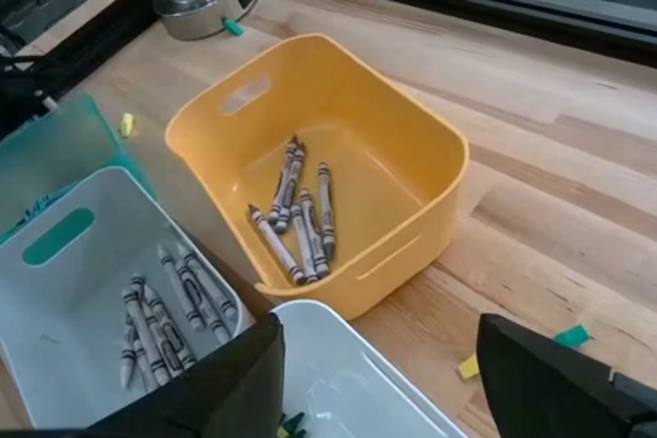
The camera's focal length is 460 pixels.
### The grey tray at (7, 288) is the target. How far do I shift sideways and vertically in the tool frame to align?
25.1 cm left, 8.3 cm down

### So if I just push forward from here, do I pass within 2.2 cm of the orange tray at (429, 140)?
No

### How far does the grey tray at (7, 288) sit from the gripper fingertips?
33.2 cm

